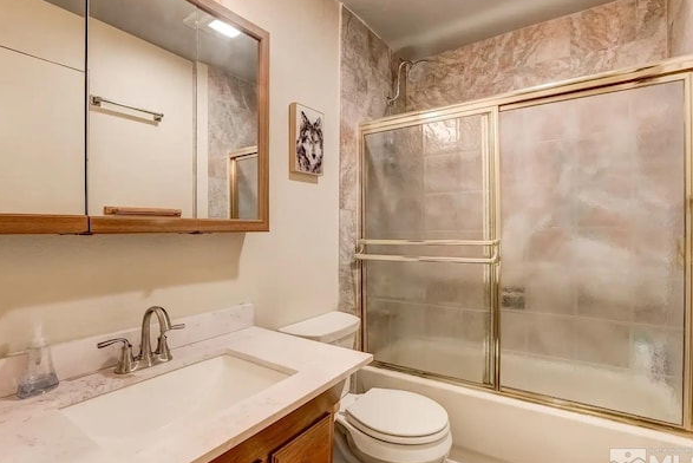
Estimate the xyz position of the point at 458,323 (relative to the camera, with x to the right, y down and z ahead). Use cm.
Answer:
(60, 49, 191)

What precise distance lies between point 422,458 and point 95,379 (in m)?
1.12

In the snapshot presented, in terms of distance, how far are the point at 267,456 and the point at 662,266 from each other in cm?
163

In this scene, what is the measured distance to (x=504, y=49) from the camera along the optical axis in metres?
2.35

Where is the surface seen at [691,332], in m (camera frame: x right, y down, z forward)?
(1.31, 0.38, 1.40)

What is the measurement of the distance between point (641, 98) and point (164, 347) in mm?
2017

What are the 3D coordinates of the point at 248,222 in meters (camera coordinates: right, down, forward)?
(-0.37, -0.03, 1.31)

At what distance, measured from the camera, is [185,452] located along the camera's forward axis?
604 millimetres

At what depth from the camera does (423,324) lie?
2031 mm

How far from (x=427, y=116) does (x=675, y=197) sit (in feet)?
3.68

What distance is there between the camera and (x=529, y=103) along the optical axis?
1.70 m

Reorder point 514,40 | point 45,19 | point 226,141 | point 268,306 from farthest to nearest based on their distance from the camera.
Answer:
point 514,40 → point 268,306 → point 226,141 → point 45,19

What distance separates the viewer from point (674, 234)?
1.43m

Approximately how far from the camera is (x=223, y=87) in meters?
1.28

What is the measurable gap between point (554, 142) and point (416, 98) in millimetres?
1277

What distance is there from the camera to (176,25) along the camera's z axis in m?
1.12

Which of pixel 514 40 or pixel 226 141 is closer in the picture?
pixel 226 141

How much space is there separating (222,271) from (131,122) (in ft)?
1.95

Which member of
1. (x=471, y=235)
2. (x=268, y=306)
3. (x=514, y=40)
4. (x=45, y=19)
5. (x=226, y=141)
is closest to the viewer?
(x=45, y=19)

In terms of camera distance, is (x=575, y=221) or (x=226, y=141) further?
(x=575, y=221)

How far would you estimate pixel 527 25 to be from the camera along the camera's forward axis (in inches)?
88.6

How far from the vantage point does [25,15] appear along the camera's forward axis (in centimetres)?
83

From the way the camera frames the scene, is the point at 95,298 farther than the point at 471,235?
No
